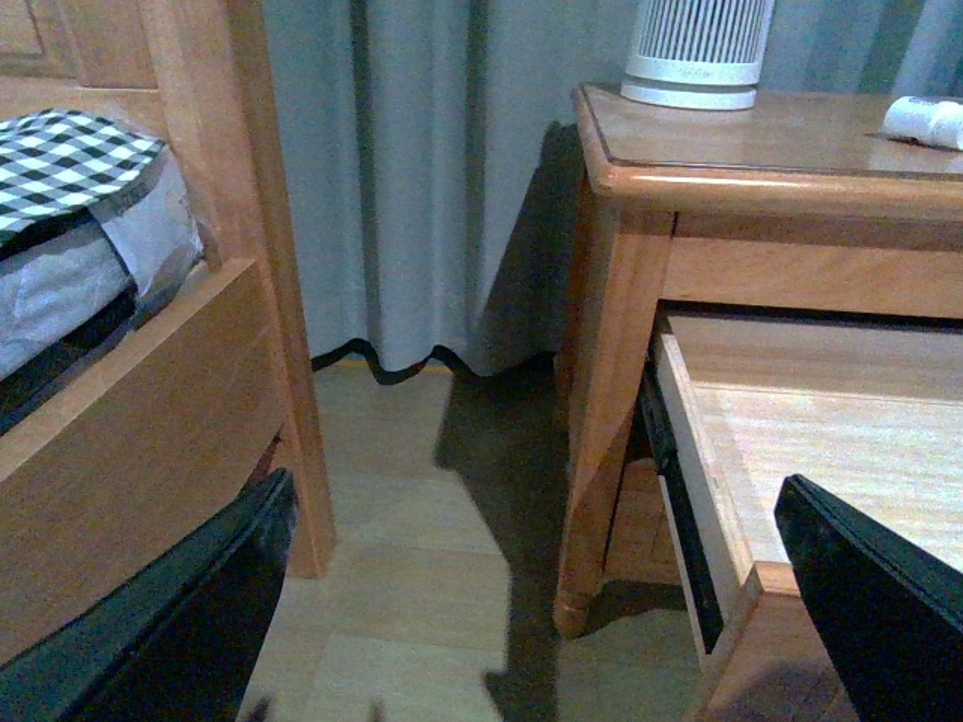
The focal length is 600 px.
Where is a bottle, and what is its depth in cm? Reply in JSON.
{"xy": [930, 121], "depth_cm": 42.3}
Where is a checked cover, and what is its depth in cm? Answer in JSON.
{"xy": [65, 158], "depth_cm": 36.4}
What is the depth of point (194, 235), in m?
0.433
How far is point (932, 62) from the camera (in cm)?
69.1
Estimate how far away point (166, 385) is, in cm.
36.9
